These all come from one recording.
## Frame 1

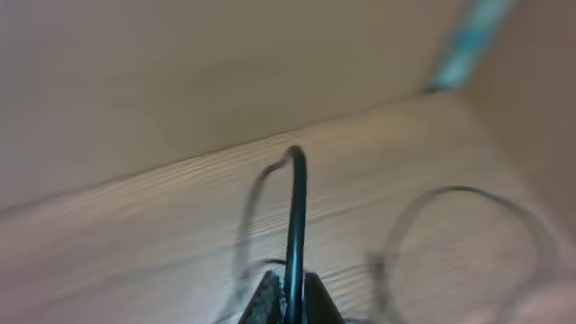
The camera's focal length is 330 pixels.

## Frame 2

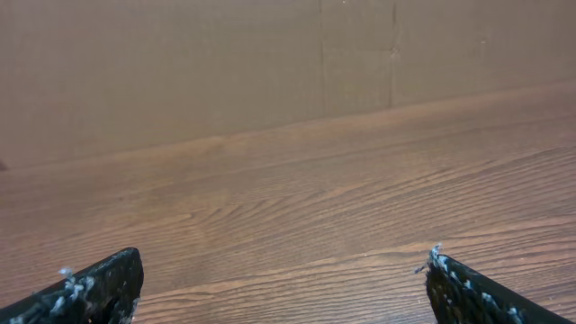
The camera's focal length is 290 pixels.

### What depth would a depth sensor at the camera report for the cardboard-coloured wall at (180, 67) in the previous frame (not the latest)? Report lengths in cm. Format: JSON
{"estimate_cm": 42.1}

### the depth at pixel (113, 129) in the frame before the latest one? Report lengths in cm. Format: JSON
{"estimate_cm": 45.7}

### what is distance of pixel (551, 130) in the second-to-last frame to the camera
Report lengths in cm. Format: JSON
{"estimate_cm": 46.2}

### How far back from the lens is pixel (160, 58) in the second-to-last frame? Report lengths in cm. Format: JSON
{"estimate_cm": 40.0}

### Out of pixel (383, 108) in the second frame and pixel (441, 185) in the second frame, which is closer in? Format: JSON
{"estimate": "pixel (441, 185) in the second frame"}

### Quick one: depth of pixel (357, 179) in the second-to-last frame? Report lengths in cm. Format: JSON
{"estimate_cm": 54.7}

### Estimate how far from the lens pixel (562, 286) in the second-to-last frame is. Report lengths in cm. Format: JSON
{"estimate_cm": 44.9}

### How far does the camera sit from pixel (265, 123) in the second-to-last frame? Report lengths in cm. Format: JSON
{"estimate_cm": 57.0}

